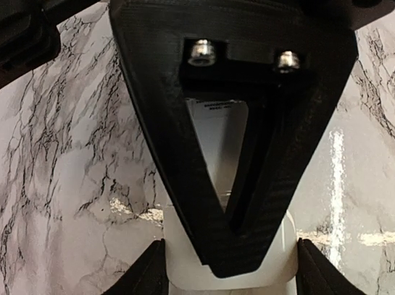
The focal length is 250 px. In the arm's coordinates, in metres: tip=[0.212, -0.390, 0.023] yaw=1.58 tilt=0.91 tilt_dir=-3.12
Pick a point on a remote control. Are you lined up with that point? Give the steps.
Remote control: pixel (182, 269)
Where the gripper would land if it went straight down: (231, 253)
Offset right in the image: about -0.019 m
Offset up in the image: about -0.008 m
Image right, in the arm's axes = (cos(yaw), sin(yaw)) = (cos(1.58), sin(1.58)) = (-0.009, 1.000)
Image up, in the arm's axes = (-sin(yaw), cos(yaw)) = (-1.000, -0.009)
Move = offset right * image right + offset up * image up = -0.019 * (-0.009, 1.000) + (-0.008) * (-1.000, -0.009) = (0.008, -0.019) m
Target = tip + move = (0.212, -0.390) + (0.008, -0.019) = (0.220, -0.409) m
Distance to move = sqrt(0.008^2 + (-0.019)^2) = 0.021 m
Lined up (within 0.02 m)? 0.021 >= 0.02, so no
